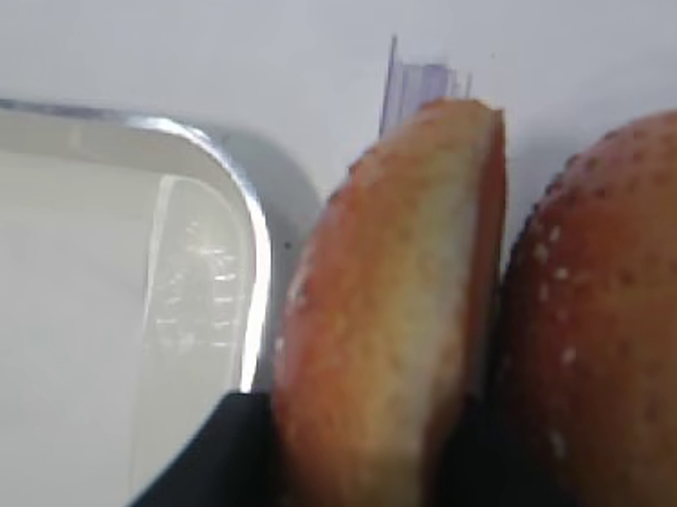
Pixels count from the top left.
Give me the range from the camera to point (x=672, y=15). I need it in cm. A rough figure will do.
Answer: About 19 cm.
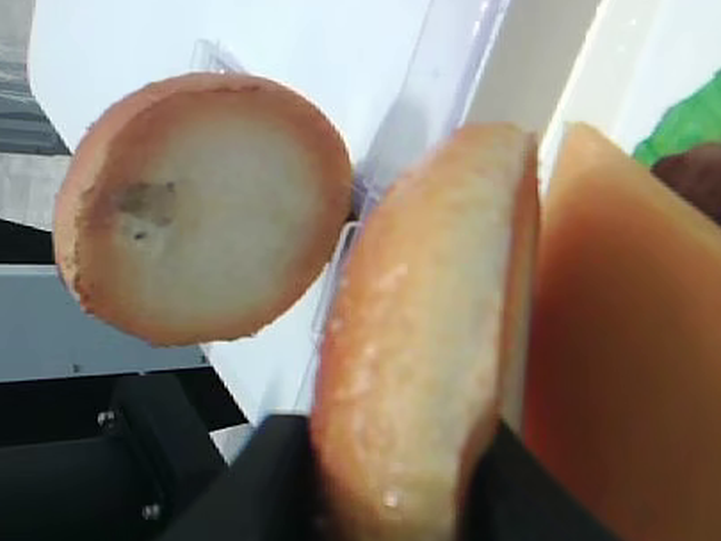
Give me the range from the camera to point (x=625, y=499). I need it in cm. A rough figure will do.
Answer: About 14 cm.
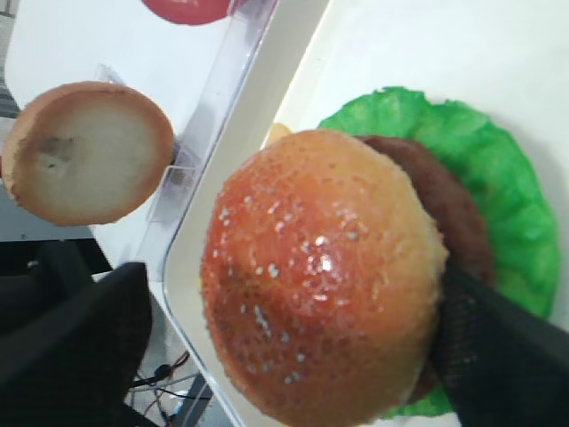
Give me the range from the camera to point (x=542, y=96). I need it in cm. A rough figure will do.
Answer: About 16 cm.
